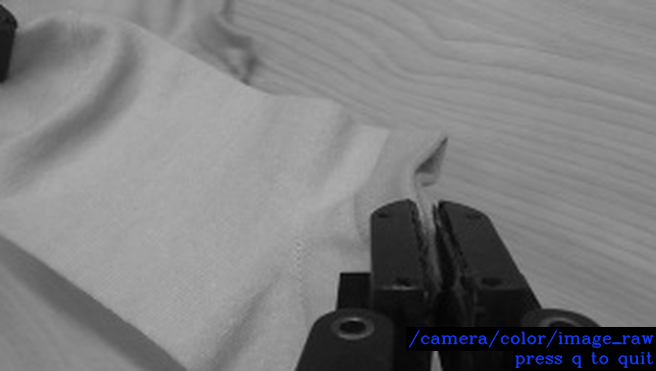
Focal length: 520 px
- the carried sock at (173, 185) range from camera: 16.7 centimetres
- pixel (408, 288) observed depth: 7.6 centimetres
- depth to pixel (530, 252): 16.4 centimetres
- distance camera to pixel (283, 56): 24.7 centimetres
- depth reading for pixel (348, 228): 12.7 centimetres
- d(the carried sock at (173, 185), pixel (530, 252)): 11.6 centimetres
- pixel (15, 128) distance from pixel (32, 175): 1.8 centimetres
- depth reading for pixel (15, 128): 17.8 centimetres
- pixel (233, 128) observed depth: 17.3 centimetres
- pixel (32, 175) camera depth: 17.3 centimetres
